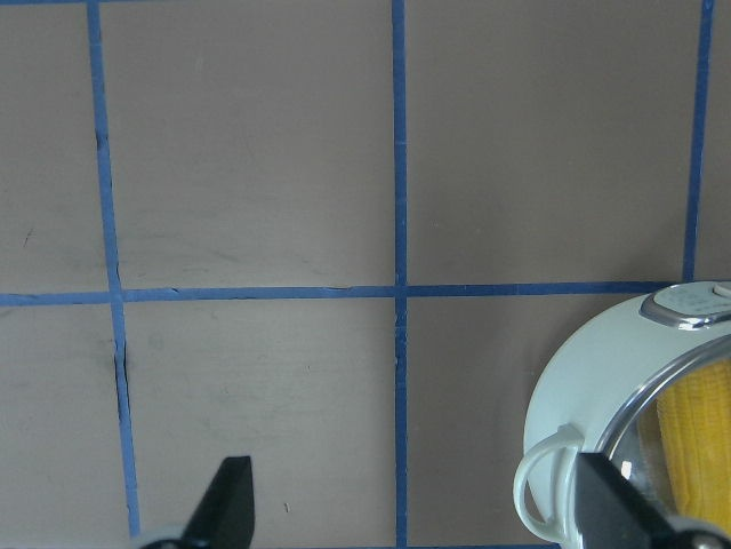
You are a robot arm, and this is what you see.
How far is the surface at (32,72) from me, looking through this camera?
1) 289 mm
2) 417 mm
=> 2)
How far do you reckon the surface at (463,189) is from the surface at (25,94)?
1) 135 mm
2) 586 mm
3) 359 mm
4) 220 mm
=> 3)
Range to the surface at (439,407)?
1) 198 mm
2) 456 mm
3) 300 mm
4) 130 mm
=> 2)
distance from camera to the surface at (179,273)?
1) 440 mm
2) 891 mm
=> 1)
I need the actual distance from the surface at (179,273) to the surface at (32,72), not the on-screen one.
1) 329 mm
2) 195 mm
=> 2)
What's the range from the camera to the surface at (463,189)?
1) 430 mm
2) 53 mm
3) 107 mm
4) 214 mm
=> 1)
